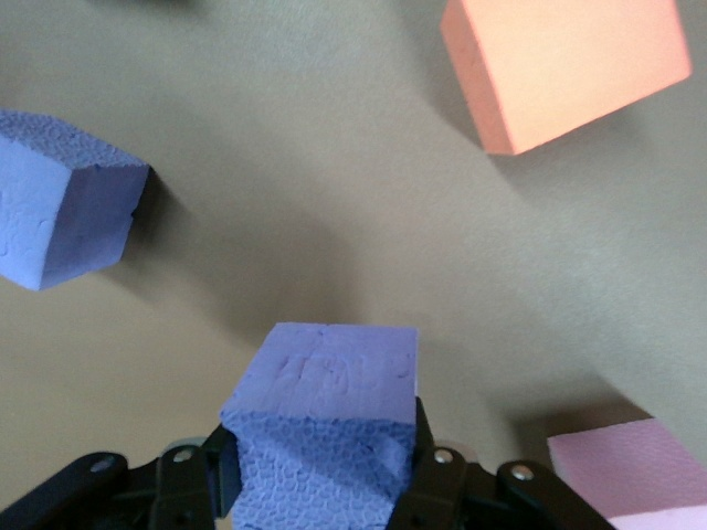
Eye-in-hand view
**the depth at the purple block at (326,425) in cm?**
~12.3 cm.

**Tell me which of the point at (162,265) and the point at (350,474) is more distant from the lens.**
The point at (162,265).

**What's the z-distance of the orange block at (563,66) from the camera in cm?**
~14.2 cm.

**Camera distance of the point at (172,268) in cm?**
~23.9 cm.

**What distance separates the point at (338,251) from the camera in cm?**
~22.7 cm.

